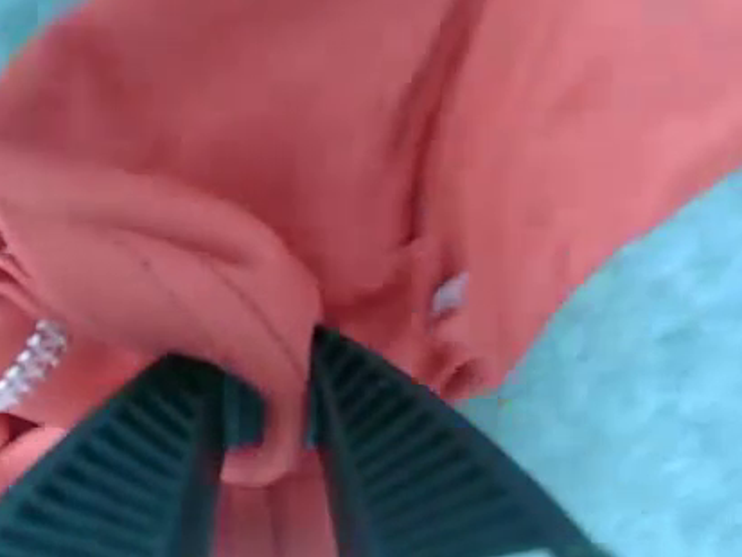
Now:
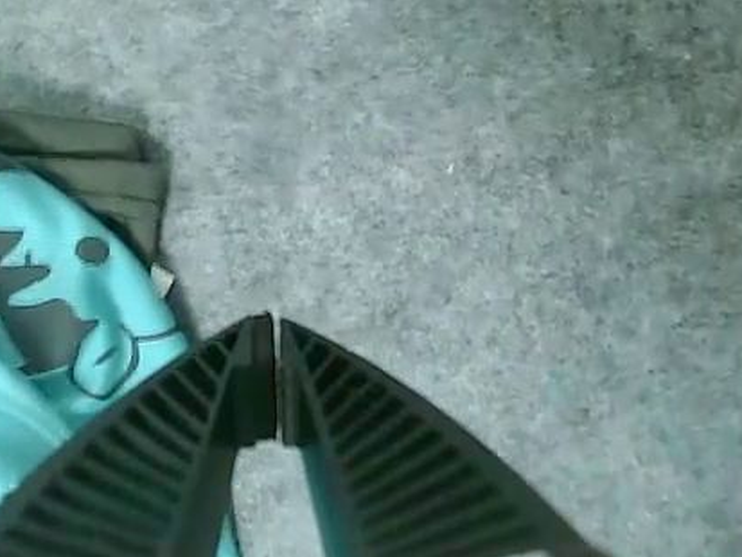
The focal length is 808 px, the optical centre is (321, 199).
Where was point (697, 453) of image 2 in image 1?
out of view
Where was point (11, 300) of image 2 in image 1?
out of view
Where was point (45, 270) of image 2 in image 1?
out of view
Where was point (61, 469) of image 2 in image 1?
on the gripper
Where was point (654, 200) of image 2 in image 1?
hidden
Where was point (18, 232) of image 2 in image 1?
out of view
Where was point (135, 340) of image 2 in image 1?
out of view
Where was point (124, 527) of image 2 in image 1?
on the gripper
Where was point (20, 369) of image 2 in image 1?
out of view
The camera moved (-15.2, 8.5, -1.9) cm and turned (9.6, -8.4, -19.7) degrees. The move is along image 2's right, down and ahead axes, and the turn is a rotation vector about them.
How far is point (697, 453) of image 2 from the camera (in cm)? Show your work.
In image 1: out of view, so can't triangulate
Depth by eye ~ 24.3 cm
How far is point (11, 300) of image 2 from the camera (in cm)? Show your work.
In image 1: out of view, so can't triangulate
Depth by eye ~ 24.1 cm
